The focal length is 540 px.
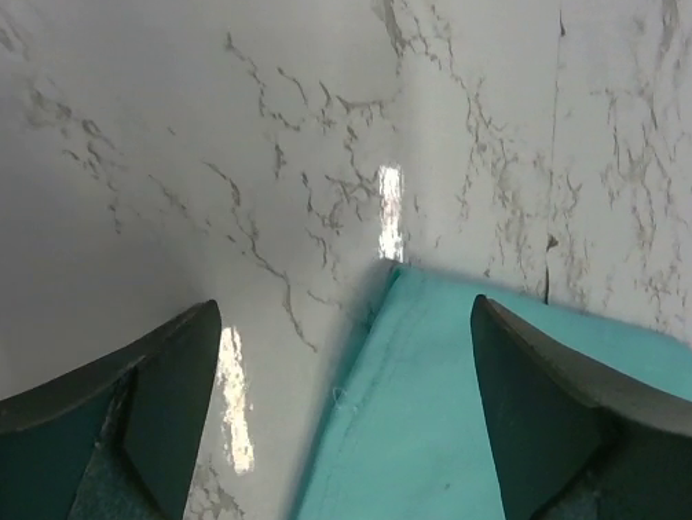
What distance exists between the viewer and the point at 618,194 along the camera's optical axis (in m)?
0.23

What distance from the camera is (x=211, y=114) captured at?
5.41 inches

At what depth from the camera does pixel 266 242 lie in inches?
6.08

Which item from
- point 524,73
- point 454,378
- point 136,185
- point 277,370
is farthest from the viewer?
point 454,378

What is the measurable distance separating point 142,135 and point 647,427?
0.12 meters

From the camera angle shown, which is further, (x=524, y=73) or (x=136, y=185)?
(x=524, y=73)

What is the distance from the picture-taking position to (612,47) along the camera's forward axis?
20.8 cm

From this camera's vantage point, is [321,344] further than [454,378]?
No

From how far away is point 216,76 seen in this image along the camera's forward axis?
0.445 ft

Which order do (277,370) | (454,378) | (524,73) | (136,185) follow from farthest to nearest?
(454,378) > (524,73) > (277,370) > (136,185)

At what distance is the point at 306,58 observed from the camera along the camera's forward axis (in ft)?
0.48

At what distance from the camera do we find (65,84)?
11.9cm

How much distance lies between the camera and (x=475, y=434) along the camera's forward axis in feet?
0.73

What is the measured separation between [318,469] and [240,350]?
0.06 meters

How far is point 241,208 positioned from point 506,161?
0.10 metres

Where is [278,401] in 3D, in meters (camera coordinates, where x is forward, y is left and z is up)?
(0.171, 0.021, -0.044)

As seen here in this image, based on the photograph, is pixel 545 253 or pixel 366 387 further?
pixel 545 253

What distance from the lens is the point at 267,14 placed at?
0.14 meters

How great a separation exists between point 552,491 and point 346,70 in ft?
0.39

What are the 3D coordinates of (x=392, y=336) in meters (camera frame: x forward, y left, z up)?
(0.187, -0.016, -0.026)

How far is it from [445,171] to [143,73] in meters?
0.10

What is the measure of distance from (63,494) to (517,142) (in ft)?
0.58

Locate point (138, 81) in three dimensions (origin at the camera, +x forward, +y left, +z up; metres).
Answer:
(0.127, 0.050, 0.042)
